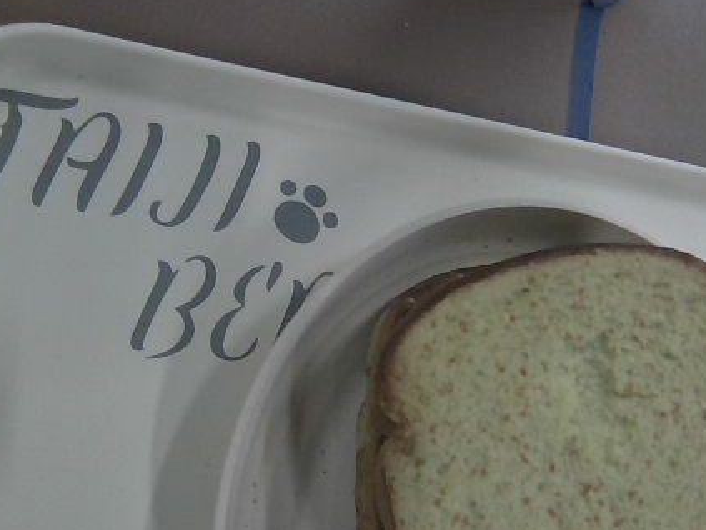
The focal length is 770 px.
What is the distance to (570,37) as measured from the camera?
289mm

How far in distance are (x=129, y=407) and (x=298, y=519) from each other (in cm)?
5.9

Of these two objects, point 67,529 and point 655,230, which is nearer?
point 67,529

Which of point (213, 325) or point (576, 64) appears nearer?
point (213, 325)

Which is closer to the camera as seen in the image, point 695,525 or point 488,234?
point 695,525

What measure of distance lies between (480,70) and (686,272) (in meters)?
0.108

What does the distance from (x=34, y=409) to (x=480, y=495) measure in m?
0.118

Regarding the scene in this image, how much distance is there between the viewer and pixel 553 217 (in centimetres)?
25.1

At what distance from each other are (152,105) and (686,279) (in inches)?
6.15

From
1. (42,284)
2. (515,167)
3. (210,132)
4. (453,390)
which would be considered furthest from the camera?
(515,167)

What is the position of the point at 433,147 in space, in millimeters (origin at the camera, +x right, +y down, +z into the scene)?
(27, -39, 258)

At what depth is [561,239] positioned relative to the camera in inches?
10.18

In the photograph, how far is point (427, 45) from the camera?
0.872ft

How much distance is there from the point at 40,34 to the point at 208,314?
89mm

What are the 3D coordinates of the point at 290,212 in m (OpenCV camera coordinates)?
(-0.019, -0.016, 0.239)

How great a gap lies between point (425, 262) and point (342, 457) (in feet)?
0.216

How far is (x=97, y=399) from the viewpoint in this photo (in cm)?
21.2

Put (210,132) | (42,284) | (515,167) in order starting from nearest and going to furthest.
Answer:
(42,284)
(210,132)
(515,167)

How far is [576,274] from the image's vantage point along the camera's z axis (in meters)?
0.196

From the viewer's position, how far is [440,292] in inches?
7.57

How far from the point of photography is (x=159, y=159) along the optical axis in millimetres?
227

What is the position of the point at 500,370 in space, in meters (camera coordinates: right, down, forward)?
(0.036, 0.026, 0.190)

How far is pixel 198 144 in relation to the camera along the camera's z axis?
23.1 centimetres
